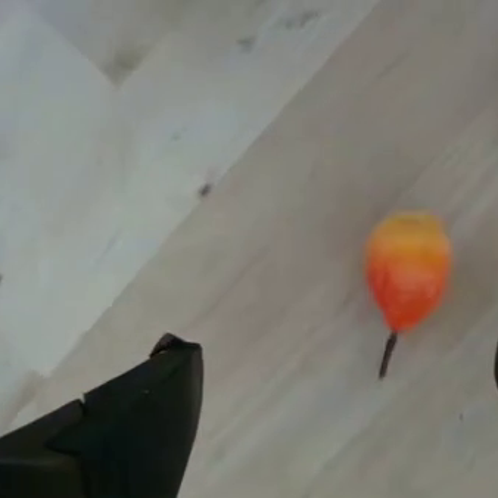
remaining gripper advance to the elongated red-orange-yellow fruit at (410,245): 3.0 cm
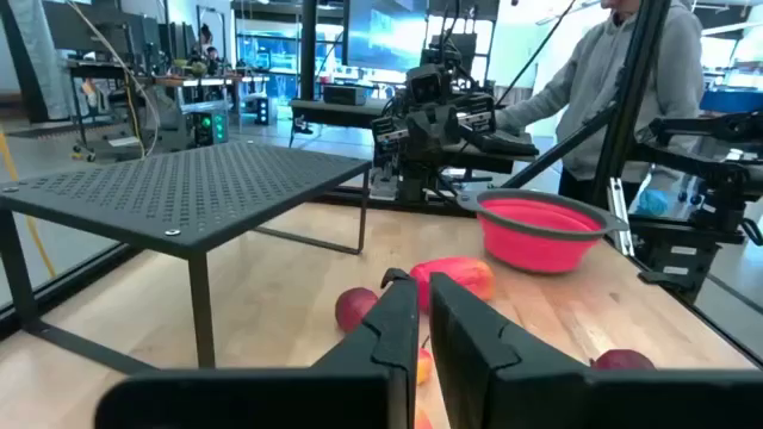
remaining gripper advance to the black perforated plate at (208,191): 23.8 cm
